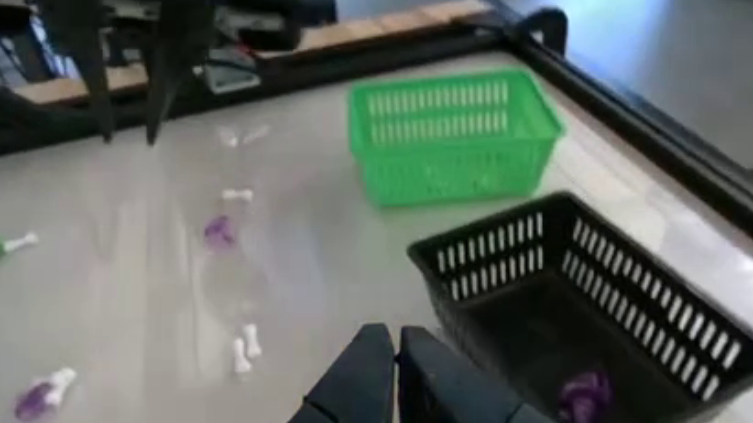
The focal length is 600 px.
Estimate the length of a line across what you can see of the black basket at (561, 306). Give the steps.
Physical size ≈ 15.7 cm
Edge pixels: (458, 229), (708, 417)
Size in the image = √((708 - 458)² + (417 - 229)²) = 313 px
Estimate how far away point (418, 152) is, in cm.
42.0
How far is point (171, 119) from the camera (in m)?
0.615
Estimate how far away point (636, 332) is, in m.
0.326
